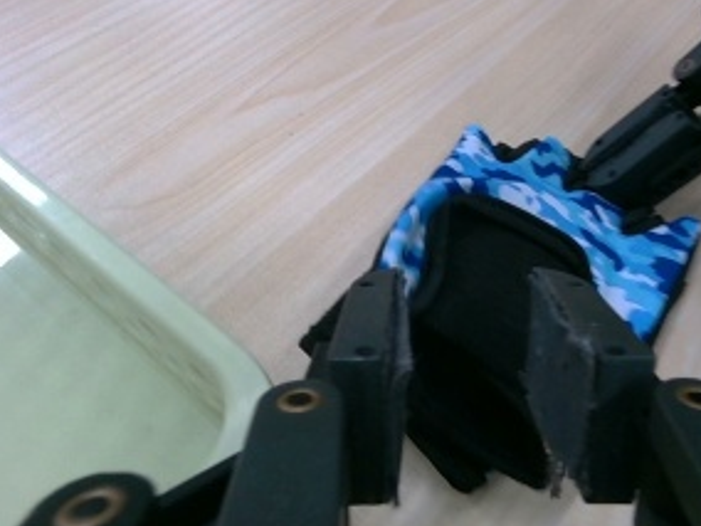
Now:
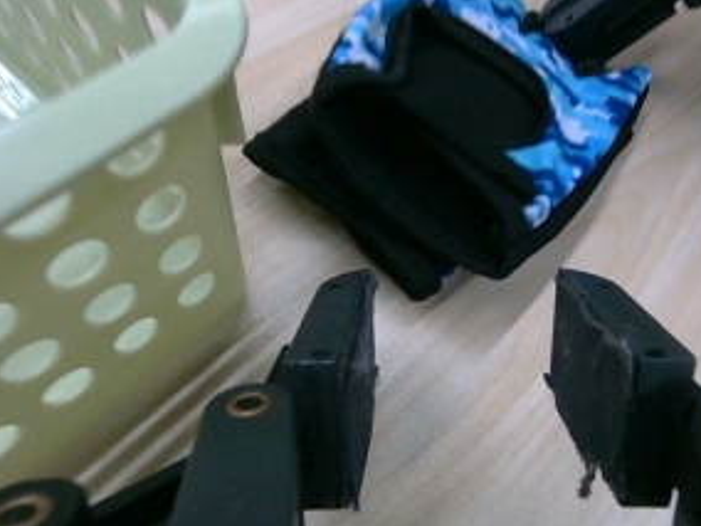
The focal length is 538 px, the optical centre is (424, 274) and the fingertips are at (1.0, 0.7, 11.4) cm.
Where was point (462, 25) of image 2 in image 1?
[501, 206]
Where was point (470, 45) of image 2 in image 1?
[509, 223]
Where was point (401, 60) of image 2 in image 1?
[439, 264]
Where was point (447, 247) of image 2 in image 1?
[483, 450]
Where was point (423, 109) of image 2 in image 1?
[458, 330]
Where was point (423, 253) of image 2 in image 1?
[463, 458]
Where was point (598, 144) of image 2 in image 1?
[644, 318]
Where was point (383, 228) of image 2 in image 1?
[427, 430]
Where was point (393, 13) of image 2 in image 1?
[432, 211]
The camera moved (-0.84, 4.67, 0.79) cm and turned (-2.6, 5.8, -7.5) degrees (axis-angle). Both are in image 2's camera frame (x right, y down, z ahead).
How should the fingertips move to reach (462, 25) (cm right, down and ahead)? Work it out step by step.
Match in image 1: (501, 206)
Lens distortion: small
Corrected for the turn = (501, 206) rotated by (2.6, -5.8, 7.5) degrees = (456, 189)
Disparity in y = 189 - 25 = 164 px
Pixels from centre = 189 - 274 = -85 px
Depth = (focal length * move down - pixels from centre * move ahead) / disparity = (538 * 4.67 - (-85) * 0.79) / 164 = (2512.46 - (-67.15)) / 164 = 2579.61 / 164 = 15.7 cm
Right of the camera = (x - centre x) * depth / focal length = (462 - 424) * 15.7 / 538 = 1.1 cm
Down from the camera = (y - centre y) * depth / focal length = (25 - 274) * 15.7 / 538 = -7.3 cm
Offset = (right, down, depth) - fingertips = (1.1, -7.3, 15.7) - (1.0, 0.7, 11.4) = (0.1, -8.0, 4.3) cm
If I closed now, would that point be between the fingertips? no
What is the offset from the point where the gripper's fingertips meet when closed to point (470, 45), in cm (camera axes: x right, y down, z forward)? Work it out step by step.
Match in image 1: (509, 223)
Lens distortion: small
Corrected for the turn = (509, 223) rotated by (2.6, -5.8, 7.5) degrees = (462, 207)
Disparity in y = 207 - 45 = 162 px
Pixels from centre = 207 - 274 = -67 px
Depth = (focal length * move down - pixels from centre * move ahead) / disparity = (538 * 4.67 - (-67) * 0.79) / 162 = (2512.46 - (-52.93)) / 162 = 2565.39 / 162 = 15.8 cm
Right of the camera = (x - centre x) * depth / focal length = (470 - 424) * 15.8 / 538 = 1.4 cm
Down from the camera = (y - centre y) * depth / focal length = (45 - 274) * 15.8 / 538 = -6.7 cm
Offset = (right, down, depth) - fingertips = (1.4, -6.7, 15.8) - (1.0, 0.7, 11.4) = (0.4, -7.4, 4.4) cm
If I closed now, would that point be between the fingertips? no
